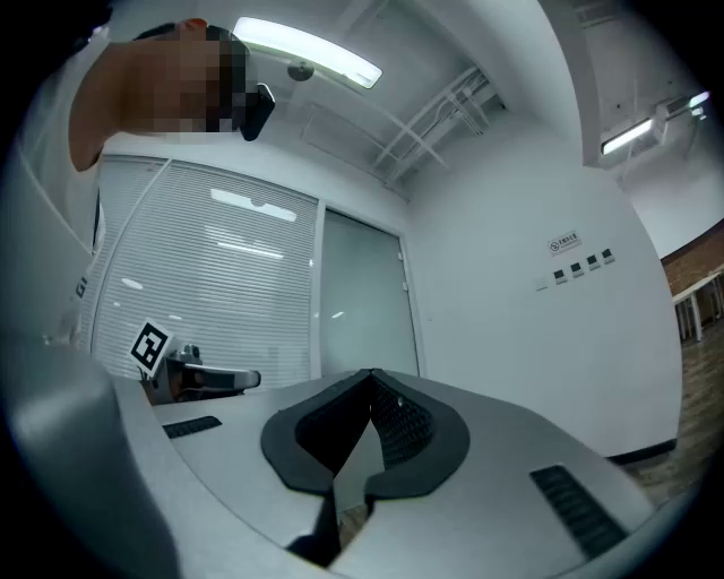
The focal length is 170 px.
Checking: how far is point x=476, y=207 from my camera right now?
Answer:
4.4 ft
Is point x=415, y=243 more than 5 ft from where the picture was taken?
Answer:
yes
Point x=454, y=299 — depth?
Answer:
4.8 ft
